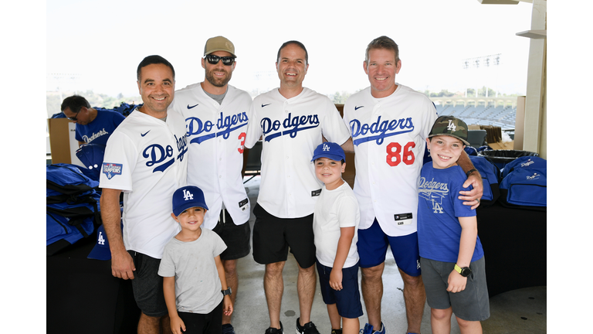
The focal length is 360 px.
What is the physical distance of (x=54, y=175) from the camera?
2.63m

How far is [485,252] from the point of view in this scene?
2.83m

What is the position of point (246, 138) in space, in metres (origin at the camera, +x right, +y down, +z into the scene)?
(-0.36, -0.21, 2.62)

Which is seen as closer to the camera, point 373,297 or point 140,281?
point 140,281

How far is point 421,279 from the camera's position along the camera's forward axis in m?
2.33

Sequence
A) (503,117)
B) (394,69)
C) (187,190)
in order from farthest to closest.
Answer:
(503,117) > (394,69) > (187,190)

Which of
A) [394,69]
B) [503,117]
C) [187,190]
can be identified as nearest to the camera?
[187,190]

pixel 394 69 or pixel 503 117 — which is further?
pixel 503 117

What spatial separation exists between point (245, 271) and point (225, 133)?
6.38ft

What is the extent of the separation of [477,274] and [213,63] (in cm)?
207

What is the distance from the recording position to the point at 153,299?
2078mm

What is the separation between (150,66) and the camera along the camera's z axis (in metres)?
2.03

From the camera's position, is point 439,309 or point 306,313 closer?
point 439,309

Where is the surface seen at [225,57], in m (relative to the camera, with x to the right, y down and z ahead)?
(-0.48, -0.75, 2.46)

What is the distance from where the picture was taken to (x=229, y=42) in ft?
8.36

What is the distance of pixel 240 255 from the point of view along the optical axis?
2605mm

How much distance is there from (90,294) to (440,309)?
2.18 meters

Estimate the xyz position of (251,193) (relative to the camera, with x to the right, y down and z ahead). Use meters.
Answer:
(-0.92, 0.54, 7.30)

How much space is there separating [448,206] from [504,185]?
1282 millimetres

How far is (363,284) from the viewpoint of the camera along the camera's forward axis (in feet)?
8.14

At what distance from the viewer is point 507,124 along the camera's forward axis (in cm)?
3030

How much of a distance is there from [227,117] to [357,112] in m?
0.89

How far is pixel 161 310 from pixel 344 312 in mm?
1107
